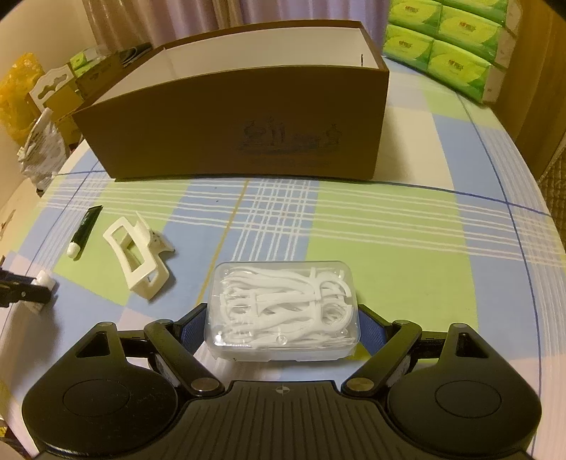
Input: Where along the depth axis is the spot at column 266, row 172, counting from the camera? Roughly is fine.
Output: about 0.26 m
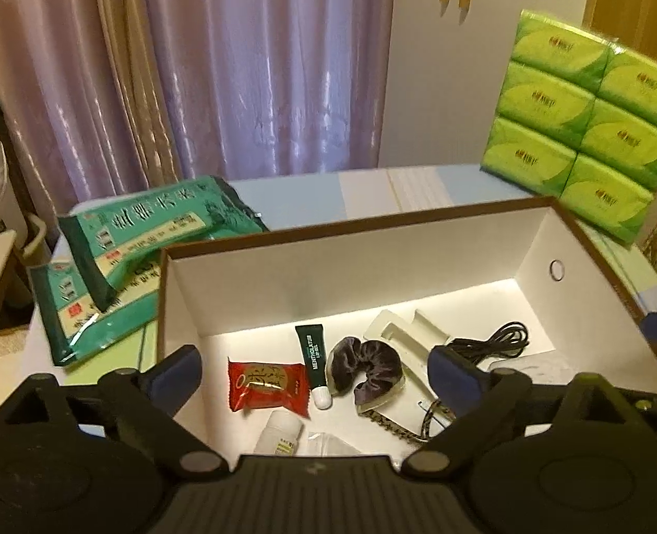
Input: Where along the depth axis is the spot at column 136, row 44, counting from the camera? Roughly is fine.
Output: about 0.81 m
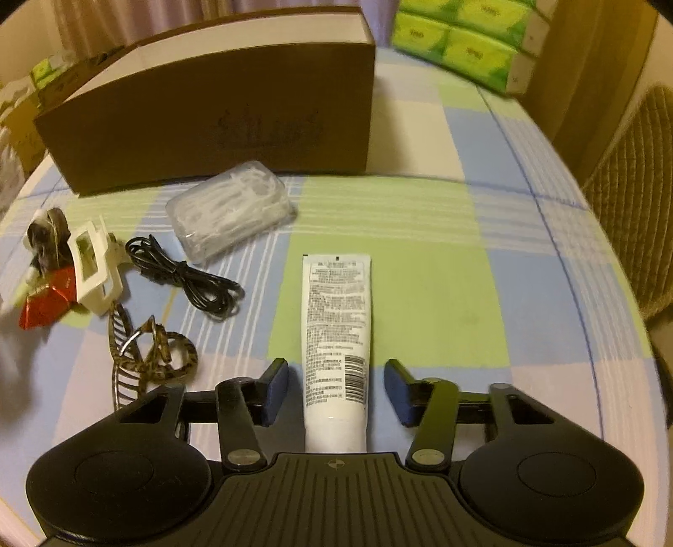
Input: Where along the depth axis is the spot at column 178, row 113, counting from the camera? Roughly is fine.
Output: about 0.19 m
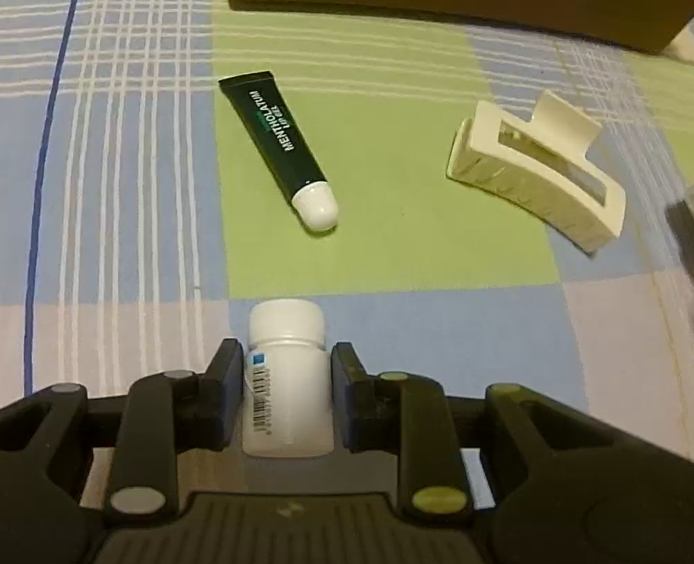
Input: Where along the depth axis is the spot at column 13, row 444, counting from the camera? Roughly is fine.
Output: about 0.07 m
